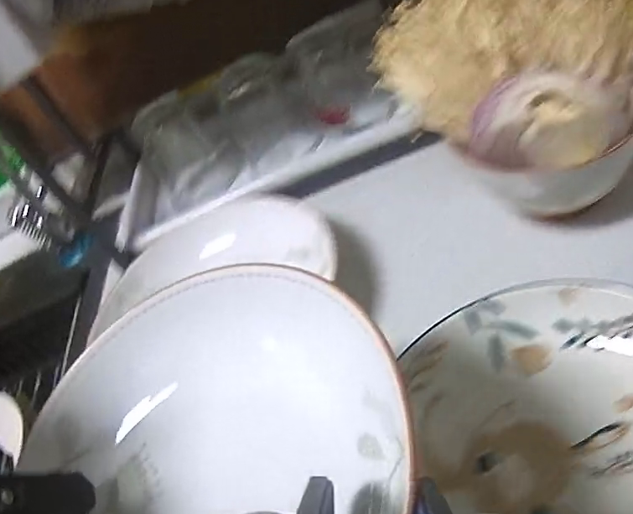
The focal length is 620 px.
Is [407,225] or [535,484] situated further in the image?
[407,225]

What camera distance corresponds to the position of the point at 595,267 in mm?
321

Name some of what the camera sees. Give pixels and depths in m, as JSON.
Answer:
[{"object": "blue-rimmed rabbit-pattern dish", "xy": [589, 411], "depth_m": 0.260}]

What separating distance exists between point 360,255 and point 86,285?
0.265 metres

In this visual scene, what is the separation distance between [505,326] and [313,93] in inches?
10.28

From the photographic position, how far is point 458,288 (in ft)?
1.158

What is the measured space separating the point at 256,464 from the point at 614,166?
0.237 metres

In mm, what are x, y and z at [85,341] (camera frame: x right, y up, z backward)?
(-187, -64, -474)

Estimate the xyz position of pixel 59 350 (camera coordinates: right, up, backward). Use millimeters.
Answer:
(-264, -88, -592)

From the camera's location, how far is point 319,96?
0.477 m

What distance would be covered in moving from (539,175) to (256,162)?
0.276m

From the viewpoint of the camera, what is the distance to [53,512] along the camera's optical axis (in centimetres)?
19.8

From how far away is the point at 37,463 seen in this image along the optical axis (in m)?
0.206

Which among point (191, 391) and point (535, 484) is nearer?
point (191, 391)

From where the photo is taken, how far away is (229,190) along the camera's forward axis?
0.520 metres

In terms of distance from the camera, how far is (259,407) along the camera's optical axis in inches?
7.62

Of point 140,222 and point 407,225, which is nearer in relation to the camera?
point 407,225

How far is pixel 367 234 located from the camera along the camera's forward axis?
416 mm
